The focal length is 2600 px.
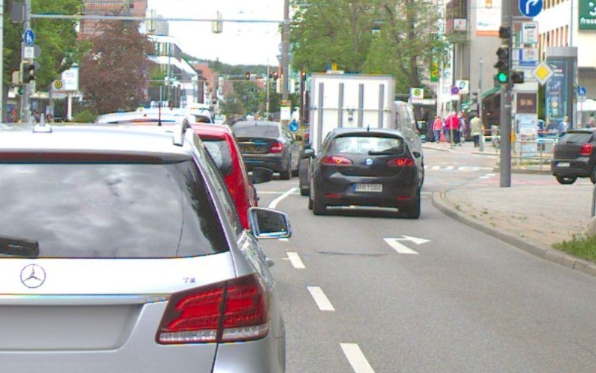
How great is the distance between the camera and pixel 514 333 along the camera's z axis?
18836 millimetres

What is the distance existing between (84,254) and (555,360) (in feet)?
27.8

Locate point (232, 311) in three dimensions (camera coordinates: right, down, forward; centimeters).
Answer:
(-23, 43, 905)

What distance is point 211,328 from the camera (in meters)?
9.02

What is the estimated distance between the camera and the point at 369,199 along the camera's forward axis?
136ft

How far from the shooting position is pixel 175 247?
29.6ft

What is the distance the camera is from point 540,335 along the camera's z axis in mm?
19046

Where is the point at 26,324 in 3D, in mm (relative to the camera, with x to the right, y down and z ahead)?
(-938, 472, 8971)

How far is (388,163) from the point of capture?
41417mm

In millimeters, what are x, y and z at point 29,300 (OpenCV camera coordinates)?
(-919, 387, 8899)

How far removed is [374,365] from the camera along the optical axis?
16.2 m

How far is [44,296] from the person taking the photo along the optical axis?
8.94 meters

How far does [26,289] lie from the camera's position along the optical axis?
8.93 metres
